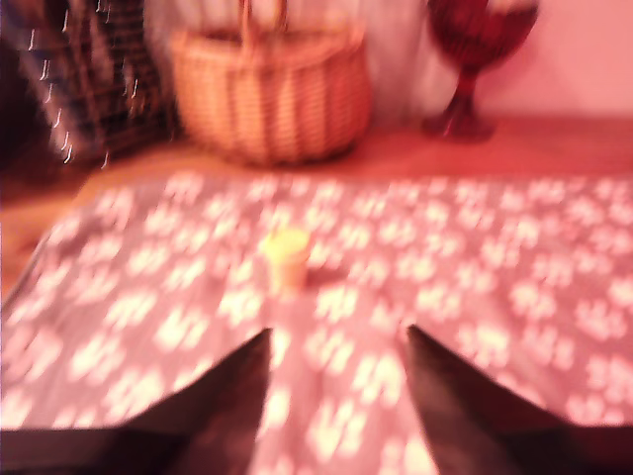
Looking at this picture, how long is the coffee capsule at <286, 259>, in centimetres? roughly 5.0cm
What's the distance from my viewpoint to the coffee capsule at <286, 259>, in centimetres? roughly 30.8cm
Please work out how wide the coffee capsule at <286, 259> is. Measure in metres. roughly 0.028m
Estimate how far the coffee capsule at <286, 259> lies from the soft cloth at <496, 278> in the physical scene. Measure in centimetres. roughly 16.6cm
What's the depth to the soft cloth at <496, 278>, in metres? roughly 0.349m
